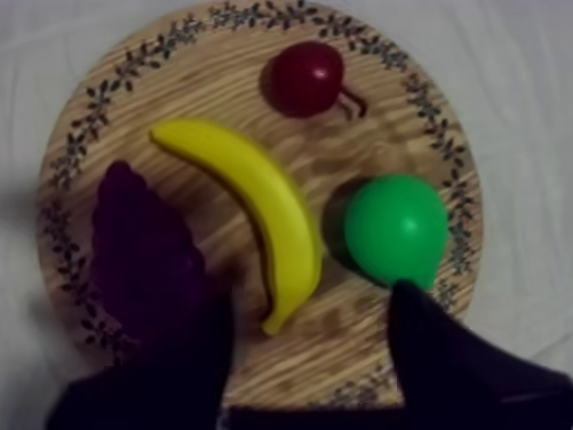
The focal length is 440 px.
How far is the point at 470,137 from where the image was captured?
13.77 inches

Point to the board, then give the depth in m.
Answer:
(208, 90), 0.303 m

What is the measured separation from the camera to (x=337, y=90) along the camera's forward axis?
28.2cm

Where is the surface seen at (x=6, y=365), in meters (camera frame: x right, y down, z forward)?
(-0.210, 0.111, 0.268)

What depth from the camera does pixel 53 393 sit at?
0.27 meters

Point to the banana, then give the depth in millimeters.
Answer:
(252, 206), 274 millimeters

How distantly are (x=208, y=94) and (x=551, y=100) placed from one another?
12.97 inches

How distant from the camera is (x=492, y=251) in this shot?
0.35 metres

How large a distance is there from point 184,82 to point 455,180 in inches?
8.56

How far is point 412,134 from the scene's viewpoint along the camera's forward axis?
1.069 feet

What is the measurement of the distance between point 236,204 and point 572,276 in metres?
0.32

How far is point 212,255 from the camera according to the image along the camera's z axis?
0.30m

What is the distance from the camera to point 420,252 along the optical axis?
10.47 inches

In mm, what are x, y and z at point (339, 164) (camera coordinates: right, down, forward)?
(38, -37, 319)

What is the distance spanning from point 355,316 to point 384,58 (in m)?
0.20

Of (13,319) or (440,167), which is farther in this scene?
(440,167)

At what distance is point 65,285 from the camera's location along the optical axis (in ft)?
0.89

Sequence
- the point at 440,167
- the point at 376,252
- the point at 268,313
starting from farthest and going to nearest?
1. the point at 440,167
2. the point at 268,313
3. the point at 376,252
